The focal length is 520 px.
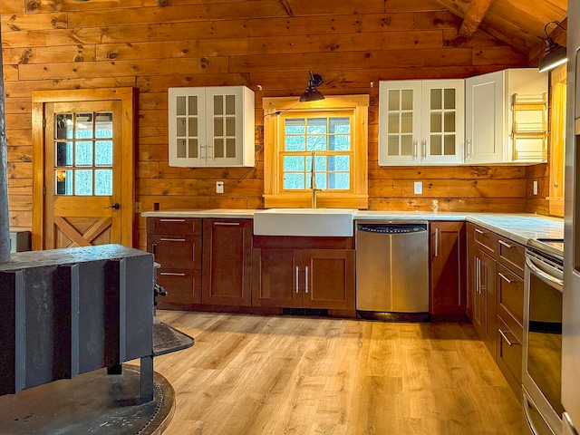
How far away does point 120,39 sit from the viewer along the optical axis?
5.28 meters

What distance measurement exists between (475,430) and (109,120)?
14.7 feet

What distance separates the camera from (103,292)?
1430mm

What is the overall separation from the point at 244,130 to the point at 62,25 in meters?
2.38

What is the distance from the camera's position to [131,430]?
1.38 metres

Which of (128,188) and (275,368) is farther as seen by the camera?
(128,188)

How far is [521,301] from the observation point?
235cm

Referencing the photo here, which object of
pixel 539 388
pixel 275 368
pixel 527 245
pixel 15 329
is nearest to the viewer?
pixel 15 329

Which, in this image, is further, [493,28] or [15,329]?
[493,28]

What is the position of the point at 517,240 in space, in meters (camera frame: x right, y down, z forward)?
(1.09, 0.11, 2.49)

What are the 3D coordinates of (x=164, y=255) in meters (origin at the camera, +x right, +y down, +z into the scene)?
(-1.10, 0.33, 4.57)

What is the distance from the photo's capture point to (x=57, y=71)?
5422 millimetres

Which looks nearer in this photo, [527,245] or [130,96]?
[527,245]

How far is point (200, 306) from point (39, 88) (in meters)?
2.95

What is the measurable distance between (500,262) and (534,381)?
960mm

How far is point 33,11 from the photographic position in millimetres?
5453

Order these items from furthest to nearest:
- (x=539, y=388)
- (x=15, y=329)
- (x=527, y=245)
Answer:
1. (x=527, y=245)
2. (x=539, y=388)
3. (x=15, y=329)

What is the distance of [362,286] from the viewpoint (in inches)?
168

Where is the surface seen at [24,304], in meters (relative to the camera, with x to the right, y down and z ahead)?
(-0.65, 0.22, 1.28)

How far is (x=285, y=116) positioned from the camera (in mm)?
4961

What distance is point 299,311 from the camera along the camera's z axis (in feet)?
14.7

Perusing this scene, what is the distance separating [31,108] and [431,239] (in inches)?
169

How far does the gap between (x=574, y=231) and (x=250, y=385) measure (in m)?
1.95
